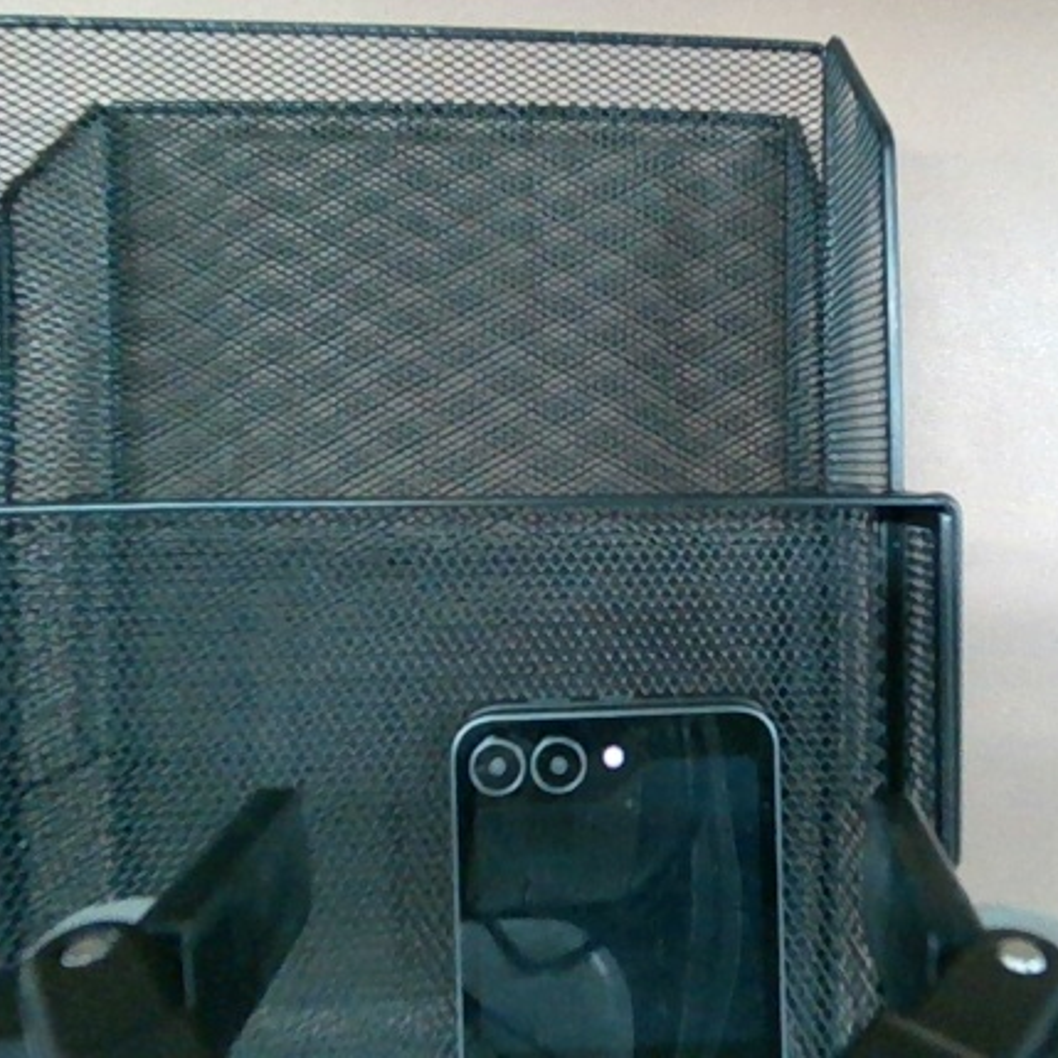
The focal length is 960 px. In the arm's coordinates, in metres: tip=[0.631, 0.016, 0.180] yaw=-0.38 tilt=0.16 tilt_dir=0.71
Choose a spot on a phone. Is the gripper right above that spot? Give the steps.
Phone: at (615, 824)
Where the gripper would land: (591, 746)
Error right in the image ≈ 0.005 m
Error up in the image ≈ -0.017 m
Image right, in the arm's axes = (cos(yaw), sin(yaw)) = (cos(-0.38), sin(-0.38)) = (0.929, -0.371)
Image up, in the arm's axes = (-sin(yaw), cos(yaw)) = (0.371, 0.929)
Move = error right × image right + error up × image up = 0.005 × (0.929, -0.371) + (-0.017) × (0.371, 0.929) = (-0.002, -0.018) m
Goal = tip + move = (0.631, 0.016) + (-0.002, -0.018) = (0.629, -0.002) m
Length of the move = √((-0.002)² + (-0.018)²) = 0.018 m
Lined up (within 0.02 m)? 0.018 < 0.02, so yes
